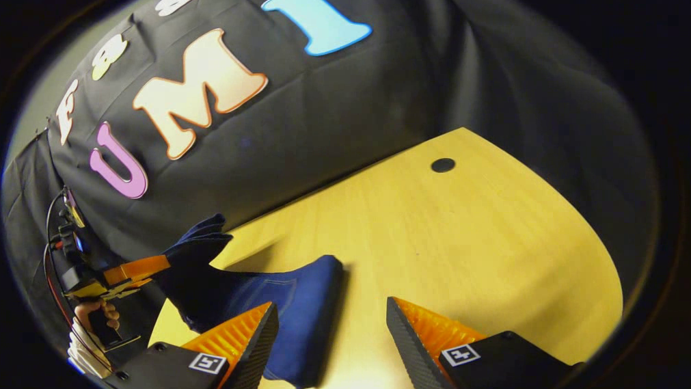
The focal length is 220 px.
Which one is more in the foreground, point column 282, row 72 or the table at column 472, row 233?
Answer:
the table at column 472, row 233
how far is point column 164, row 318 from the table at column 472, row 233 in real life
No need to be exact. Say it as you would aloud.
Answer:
eighty-nine centimetres
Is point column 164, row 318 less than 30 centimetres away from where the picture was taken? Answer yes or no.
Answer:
no
